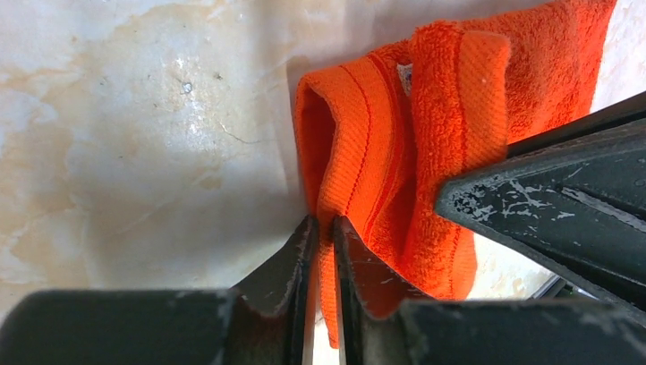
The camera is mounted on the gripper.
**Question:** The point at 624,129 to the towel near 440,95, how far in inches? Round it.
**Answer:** approx 2 inches

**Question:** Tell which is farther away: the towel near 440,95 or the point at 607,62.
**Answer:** The more distant is the point at 607,62.

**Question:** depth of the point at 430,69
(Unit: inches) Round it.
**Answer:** About 4 inches from the camera.

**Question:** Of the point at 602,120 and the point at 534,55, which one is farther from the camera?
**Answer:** The farther one is the point at 534,55.

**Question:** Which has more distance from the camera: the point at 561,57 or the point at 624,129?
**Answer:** The point at 561,57 sits farther back.

